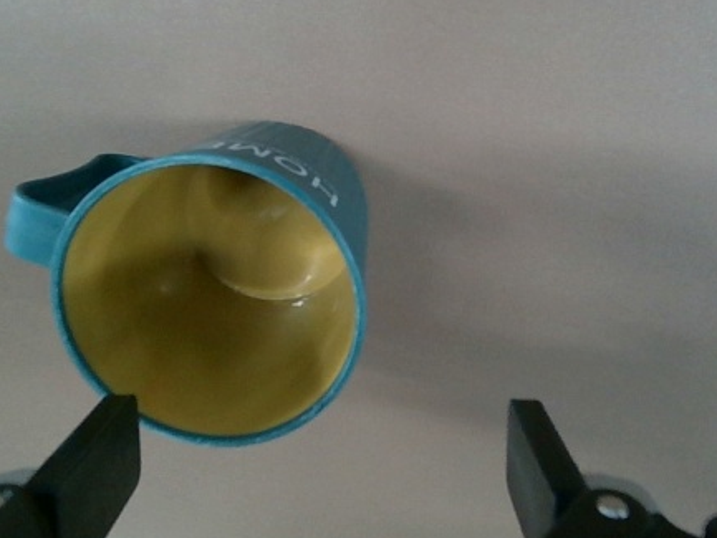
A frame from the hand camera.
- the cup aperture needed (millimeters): 83
